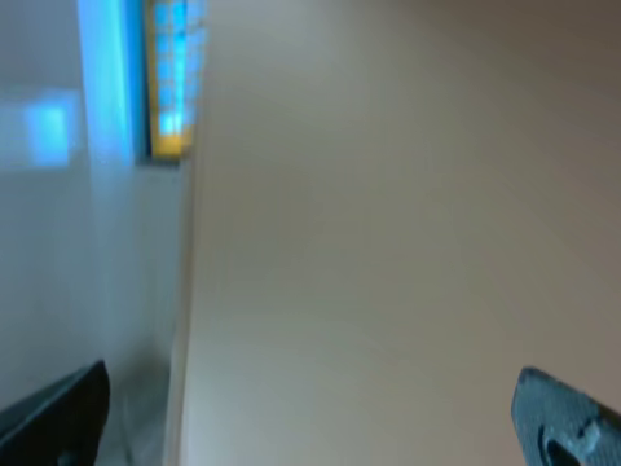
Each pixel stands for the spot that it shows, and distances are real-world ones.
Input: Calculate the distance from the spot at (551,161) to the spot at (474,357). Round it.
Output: 0.32 metres
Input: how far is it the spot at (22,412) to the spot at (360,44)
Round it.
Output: 0.61 metres
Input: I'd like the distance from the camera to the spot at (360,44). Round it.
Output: 0.59 metres
